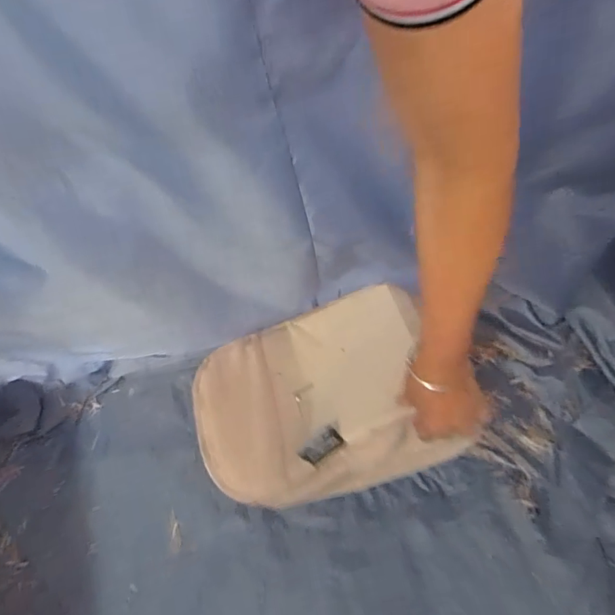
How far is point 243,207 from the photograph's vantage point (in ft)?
1.539

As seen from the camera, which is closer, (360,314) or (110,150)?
(110,150)

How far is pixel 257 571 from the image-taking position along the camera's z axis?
64.5 cm

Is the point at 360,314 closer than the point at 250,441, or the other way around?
the point at 250,441

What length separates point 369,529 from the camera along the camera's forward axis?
66.0cm

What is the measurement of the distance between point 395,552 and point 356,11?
62.4 cm

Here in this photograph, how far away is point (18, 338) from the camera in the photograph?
1.841 feet

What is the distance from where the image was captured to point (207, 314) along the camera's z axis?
1.945ft

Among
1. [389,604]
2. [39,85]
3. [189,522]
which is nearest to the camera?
[39,85]

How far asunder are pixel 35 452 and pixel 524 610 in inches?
28.49

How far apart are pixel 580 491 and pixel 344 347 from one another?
1.264 ft

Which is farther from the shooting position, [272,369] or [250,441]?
[272,369]

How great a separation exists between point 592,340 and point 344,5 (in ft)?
2.225

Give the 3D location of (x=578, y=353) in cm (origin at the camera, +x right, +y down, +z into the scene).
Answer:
(44.2, 7.7, 80.9)

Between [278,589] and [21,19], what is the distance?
0.667m

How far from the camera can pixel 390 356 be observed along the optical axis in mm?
685

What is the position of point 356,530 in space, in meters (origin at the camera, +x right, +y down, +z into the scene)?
(0.067, 0.309, 0.659)

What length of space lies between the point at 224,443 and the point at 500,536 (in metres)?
0.401

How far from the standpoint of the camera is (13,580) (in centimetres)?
63.6

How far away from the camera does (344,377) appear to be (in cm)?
70.7

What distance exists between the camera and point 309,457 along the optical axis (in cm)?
60.1

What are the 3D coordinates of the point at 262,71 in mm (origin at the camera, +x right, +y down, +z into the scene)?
(-37, -187, 386)

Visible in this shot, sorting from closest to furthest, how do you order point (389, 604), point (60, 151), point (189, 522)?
point (60, 151) < point (389, 604) < point (189, 522)
